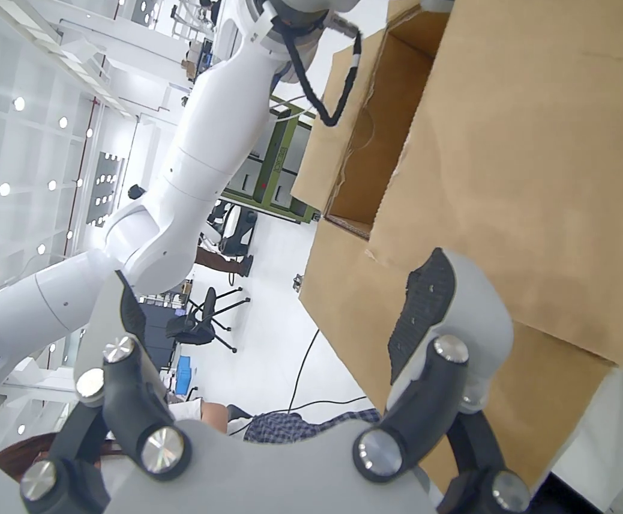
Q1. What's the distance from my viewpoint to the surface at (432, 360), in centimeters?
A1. 7.4cm

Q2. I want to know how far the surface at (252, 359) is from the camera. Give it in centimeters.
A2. 261.4cm

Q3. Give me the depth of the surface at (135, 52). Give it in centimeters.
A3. 420.1cm

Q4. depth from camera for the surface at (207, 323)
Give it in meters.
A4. 3.035m

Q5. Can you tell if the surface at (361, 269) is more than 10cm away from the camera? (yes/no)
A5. Yes

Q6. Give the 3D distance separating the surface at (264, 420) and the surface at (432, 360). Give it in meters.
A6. 0.920m

